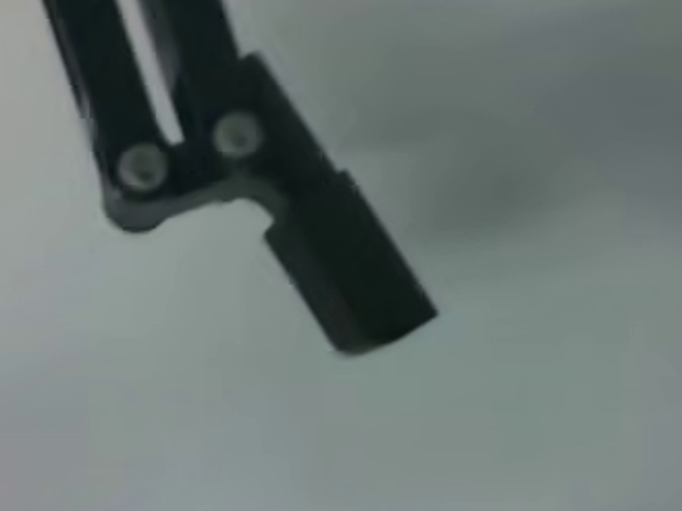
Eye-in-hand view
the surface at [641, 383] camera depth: 8.5 inches
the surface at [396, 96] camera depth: 9.6 inches
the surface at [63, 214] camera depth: 9.5 inches
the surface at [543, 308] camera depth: 8.8 inches
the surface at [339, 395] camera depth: 8.7 inches
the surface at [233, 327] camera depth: 9.0 inches
